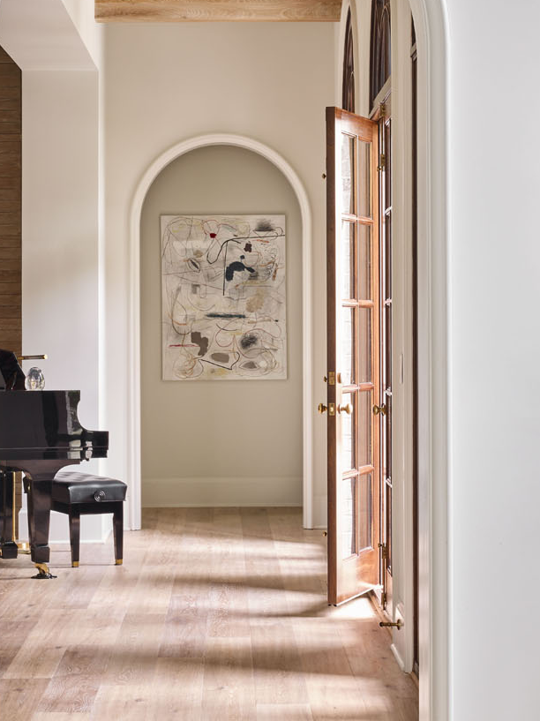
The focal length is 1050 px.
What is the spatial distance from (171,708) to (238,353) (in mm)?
4131

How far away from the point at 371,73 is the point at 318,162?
1.88 meters

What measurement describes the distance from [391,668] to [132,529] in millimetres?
3111

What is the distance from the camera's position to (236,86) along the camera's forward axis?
726 centimetres

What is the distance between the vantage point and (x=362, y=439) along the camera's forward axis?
527 centimetres

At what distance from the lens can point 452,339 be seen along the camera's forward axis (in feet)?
8.90

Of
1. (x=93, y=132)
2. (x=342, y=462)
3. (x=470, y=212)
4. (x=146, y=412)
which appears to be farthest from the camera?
(x=146, y=412)

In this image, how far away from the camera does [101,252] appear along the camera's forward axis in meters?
6.77

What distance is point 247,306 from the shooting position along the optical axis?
770 centimetres

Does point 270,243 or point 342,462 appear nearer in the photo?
point 342,462

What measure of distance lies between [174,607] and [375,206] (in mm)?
2213

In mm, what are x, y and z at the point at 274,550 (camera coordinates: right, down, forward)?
(33, 1138, 6391)

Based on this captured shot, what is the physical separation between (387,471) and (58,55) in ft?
10.4

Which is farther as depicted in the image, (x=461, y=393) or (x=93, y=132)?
(x=93, y=132)

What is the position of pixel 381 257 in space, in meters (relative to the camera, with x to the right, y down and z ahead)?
(0.57, -0.53, 5.32)

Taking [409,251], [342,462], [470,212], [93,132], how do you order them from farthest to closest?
1. [93,132]
2. [342,462]
3. [409,251]
4. [470,212]

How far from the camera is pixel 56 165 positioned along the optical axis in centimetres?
662

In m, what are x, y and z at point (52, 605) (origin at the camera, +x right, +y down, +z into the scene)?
(-1.06, 1.20, 5.29)

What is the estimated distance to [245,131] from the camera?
286 inches

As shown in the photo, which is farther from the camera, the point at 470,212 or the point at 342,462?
the point at 342,462

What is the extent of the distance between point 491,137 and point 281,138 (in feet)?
15.4

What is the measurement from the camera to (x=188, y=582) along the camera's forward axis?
5670 millimetres

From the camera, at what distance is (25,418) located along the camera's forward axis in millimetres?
5868
